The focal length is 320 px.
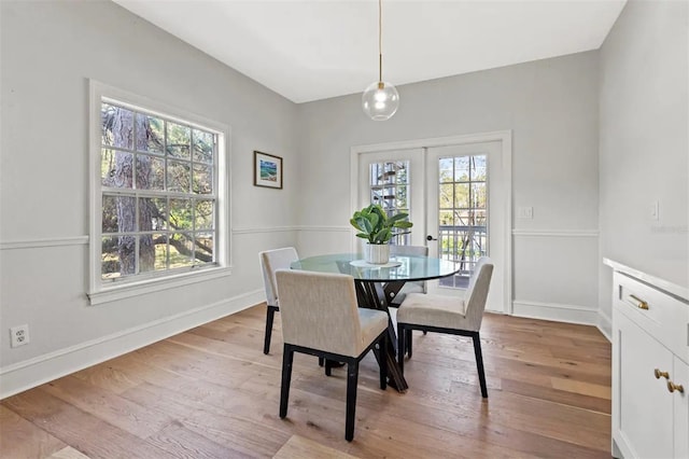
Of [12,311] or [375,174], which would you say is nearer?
[12,311]

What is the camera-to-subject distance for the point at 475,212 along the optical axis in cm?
356

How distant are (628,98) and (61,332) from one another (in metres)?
4.27

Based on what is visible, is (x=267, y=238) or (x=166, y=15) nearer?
(x=166, y=15)

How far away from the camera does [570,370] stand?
2172 millimetres

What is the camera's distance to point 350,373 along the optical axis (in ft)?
4.91

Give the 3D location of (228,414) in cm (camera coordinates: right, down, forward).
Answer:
(-61, 98, 170)

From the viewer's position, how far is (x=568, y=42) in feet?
9.55

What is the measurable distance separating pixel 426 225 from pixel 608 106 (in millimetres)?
1955

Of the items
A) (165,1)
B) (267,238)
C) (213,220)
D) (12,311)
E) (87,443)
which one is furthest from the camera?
(267,238)

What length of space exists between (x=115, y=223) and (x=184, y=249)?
0.68 m

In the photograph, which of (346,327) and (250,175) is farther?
(250,175)

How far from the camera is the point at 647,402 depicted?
1070mm

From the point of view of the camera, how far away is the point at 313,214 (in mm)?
4465

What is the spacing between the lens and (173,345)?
261 cm

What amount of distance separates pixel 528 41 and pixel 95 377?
14.1ft

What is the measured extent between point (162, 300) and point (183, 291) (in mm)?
217

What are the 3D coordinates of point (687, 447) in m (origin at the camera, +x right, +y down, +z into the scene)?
(0.89, 0.57, 0.83)

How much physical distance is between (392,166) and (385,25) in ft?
5.41

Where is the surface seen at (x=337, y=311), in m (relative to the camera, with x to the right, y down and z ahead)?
(-0.03, 0.39, 1.51)

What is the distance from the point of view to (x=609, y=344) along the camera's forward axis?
8.56 feet

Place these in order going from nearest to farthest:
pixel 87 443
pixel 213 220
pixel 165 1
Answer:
1. pixel 87 443
2. pixel 165 1
3. pixel 213 220

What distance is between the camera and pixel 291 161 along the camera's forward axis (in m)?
4.40
